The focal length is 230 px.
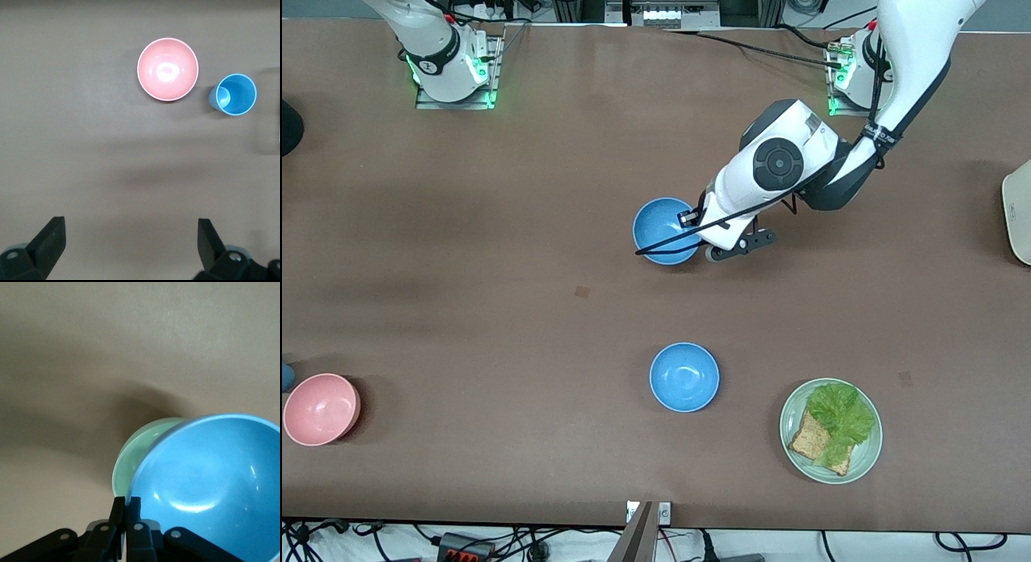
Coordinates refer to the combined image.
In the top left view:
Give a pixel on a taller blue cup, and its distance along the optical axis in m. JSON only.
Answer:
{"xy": [235, 94], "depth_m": 0.519}

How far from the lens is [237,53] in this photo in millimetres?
538

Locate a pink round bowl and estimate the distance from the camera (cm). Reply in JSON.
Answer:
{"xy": [168, 68], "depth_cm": 53.1}

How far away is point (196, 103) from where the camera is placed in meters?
0.555

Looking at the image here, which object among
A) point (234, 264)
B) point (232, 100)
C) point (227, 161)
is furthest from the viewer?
point (227, 161)

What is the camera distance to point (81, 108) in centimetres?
56.2

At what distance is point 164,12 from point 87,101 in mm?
282

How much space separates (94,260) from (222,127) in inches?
19.21

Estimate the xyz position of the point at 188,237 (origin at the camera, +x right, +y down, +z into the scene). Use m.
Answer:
(0.129, 0.261, 0.596)

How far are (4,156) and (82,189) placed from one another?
0.215 m

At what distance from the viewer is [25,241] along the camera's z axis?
607 mm

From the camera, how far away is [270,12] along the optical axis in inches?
20.69

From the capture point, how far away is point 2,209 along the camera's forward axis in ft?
1.960

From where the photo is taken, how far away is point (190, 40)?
0.538m

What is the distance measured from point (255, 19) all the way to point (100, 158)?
20.02 inches

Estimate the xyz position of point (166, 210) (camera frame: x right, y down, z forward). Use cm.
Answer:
(6.8, 18.4, 58.8)

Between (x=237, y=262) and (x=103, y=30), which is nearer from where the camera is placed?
(x=237, y=262)

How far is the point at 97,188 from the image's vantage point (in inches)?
23.02

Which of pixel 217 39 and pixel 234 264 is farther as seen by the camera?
pixel 217 39
